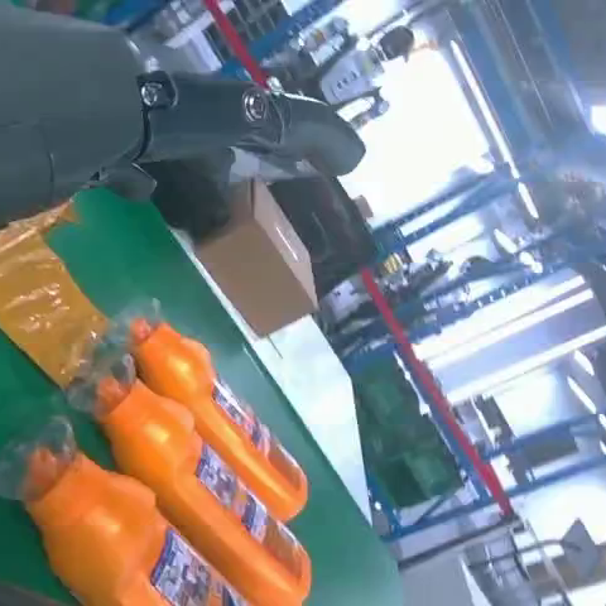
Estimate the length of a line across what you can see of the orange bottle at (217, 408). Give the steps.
Physical size ≈ 26.4 cm
Edges: (131, 320), (306, 500)
Apparent size = √((306 - 131)² + (500 - 320)²) = 251 px
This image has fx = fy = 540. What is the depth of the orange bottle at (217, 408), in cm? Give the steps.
Distance = focal length × physical size / apparent size = 540 × 26.4 / 251 = 56.8 cm
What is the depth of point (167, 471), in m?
0.43
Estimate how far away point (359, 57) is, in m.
2.79
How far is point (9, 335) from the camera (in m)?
0.42
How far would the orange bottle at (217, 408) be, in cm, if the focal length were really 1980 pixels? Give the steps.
Distance = focal length × physical size / apparent size = 1980 × 26.4 / 251 = 208.3 cm
